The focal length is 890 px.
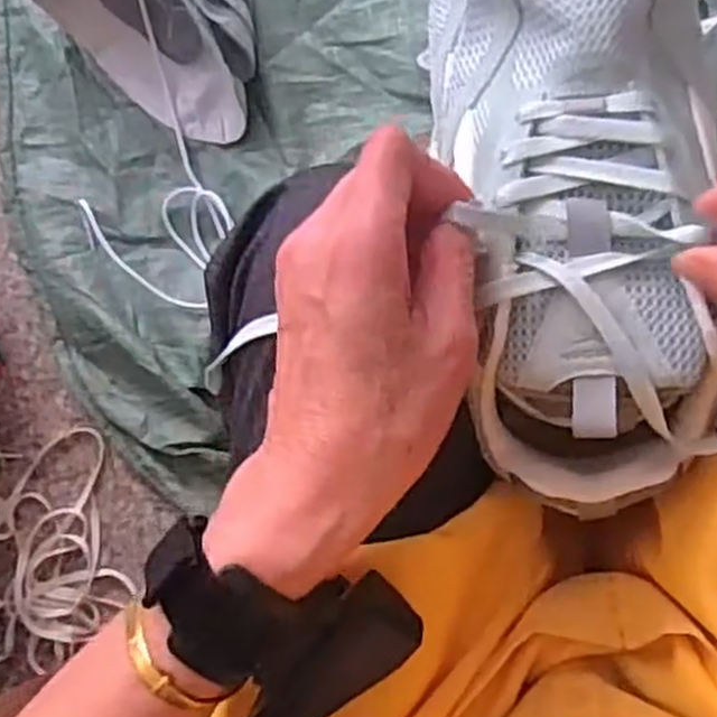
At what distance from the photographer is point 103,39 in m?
0.833

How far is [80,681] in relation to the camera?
0.962ft

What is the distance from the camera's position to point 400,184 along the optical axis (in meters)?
0.302

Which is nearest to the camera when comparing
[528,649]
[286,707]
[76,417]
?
[286,707]

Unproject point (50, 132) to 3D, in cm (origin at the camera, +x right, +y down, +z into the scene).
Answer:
(-29.9, -21.9, 86.3)

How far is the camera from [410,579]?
342 mm

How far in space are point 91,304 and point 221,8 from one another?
29.4 cm

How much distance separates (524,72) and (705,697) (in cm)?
26.1

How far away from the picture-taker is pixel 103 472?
0.873 meters

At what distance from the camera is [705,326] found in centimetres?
32.7

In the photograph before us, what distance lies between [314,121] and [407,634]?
0.598 metres

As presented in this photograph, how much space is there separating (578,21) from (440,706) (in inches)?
10.66

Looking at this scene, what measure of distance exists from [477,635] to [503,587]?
0.076 ft

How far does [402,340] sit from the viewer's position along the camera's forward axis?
29.0 centimetres

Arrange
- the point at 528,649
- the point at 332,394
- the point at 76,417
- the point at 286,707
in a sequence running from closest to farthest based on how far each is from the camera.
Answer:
the point at 332,394
the point at 286,707
the point at 528,649
the point at 76,417

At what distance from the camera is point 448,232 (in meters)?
0.320

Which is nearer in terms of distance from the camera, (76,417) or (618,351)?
(618,351)

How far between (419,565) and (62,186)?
0.646 meters

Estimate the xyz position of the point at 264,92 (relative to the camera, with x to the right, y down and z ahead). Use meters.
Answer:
(-0.086, -0.245, 0.816)

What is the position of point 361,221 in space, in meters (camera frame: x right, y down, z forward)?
(0.001, -0.044, 0.285)

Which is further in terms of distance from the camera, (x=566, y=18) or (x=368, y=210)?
(x=566, y=18)

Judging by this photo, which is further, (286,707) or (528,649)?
(528,649)

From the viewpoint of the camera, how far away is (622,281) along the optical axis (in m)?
0.330
